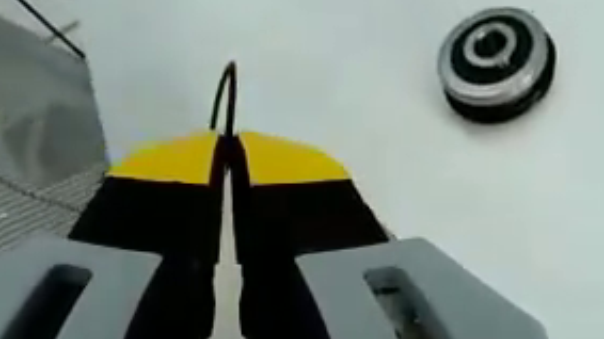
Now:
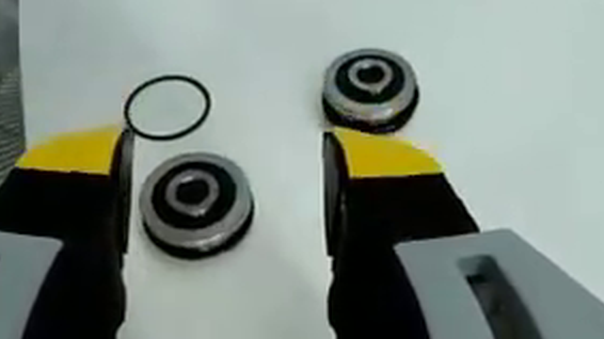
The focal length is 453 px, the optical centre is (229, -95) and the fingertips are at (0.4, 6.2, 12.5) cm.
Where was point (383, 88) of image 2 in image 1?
[510, 56]
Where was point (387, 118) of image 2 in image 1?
[526, 89]
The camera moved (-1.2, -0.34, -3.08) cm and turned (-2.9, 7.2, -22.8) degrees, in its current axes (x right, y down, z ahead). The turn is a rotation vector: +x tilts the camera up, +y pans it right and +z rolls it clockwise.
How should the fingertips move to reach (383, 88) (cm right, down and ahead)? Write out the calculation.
In image 1: (510, 56)
Lens distortion: too large to triangulate
Estimated depth ≈ 17.3 cm
Right of the camera ≈ 6.5 cm
Down from the camera ≈ 7.7 cm
From the fingertips = (right, down, depth) − fingertips = (6.5, 7.7, 17.3) − (0.4, 6.2, 12.5) = (6.1, 1.5, 4.8) cm
Between the fingers? no
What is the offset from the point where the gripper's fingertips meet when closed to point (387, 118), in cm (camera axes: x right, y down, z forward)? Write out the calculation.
In image 1: (526, 89)
Lens distortion: too large to triangulate
Estimated depth ≈ 16.4 cm
Right of the camera ≈ 6.5 cm
Down from the camera ≈ 8.8 cm
From the fingertips = (right, down, depth) − fingertips = (6.5, 8.8, 16.4) − (0.4, 6.2, 12.5) = (6.1, 2.6, 3.9) cm
Between the fingers? no
